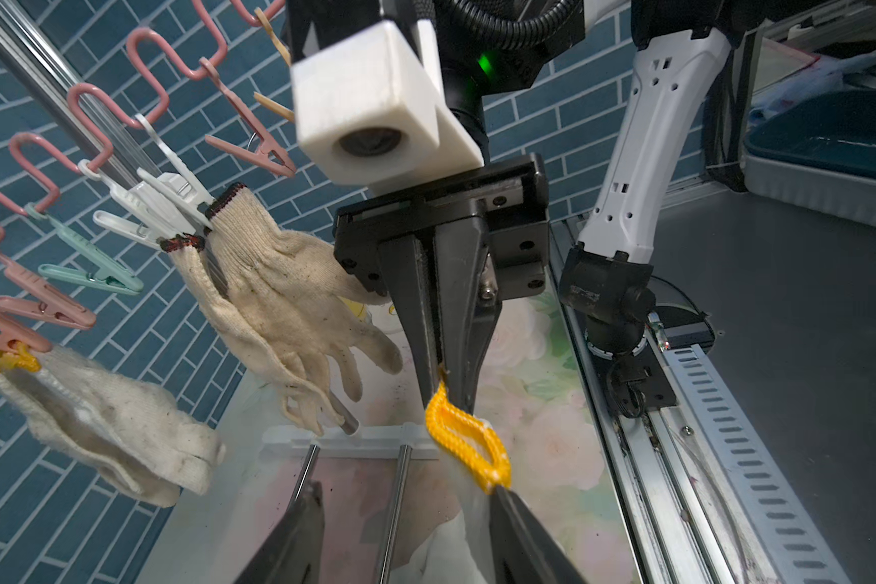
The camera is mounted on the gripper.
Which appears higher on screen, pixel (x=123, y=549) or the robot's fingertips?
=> the robot's fingertips
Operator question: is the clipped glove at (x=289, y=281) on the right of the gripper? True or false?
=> false
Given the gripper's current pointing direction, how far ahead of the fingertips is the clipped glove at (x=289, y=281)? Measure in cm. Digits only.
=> 19
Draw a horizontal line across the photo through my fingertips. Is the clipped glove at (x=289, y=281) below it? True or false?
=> false
